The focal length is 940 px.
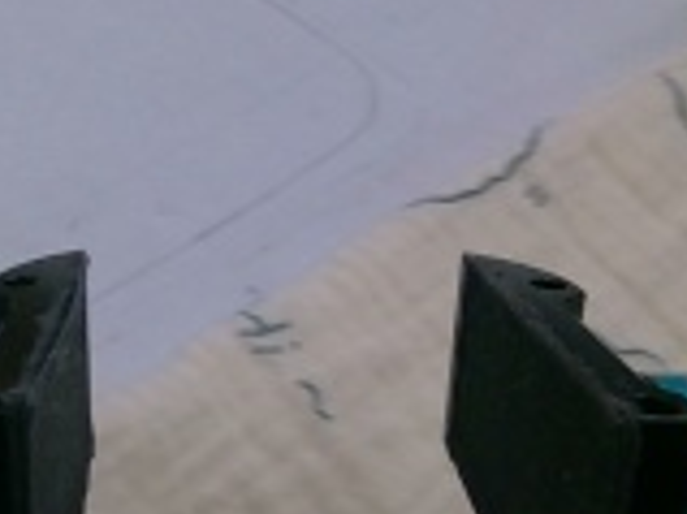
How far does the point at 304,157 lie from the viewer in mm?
228

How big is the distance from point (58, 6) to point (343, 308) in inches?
5.62

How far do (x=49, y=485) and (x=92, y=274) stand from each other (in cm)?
11.8

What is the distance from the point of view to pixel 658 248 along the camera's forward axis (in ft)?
0.672

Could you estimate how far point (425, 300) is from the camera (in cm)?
17.7

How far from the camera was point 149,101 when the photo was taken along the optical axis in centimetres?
23.3

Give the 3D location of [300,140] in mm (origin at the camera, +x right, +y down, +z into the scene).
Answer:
(-11, -28, 231)

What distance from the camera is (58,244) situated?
0.195 metres

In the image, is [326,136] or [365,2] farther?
[365,2]

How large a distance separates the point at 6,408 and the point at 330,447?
0.293ft

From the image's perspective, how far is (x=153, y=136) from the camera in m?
0.224

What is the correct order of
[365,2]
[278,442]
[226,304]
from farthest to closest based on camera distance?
[365,2]
[226,304]
[278,442]

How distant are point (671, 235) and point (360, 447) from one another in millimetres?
90

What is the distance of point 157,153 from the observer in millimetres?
220

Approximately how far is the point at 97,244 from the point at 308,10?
0.109 metres

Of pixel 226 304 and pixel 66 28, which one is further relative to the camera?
pixel 66 28

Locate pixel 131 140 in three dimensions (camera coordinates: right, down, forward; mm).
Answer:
(-51, -28, 222)

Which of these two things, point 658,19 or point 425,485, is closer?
point 425,485

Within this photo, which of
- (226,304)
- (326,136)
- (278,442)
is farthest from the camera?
(326,136)

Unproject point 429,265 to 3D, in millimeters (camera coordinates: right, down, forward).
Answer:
(15, 2, 181)

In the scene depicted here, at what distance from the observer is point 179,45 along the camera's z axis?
251 millimetres

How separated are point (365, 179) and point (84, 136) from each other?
0.068 meters

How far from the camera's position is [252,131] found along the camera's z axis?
0.759 ft
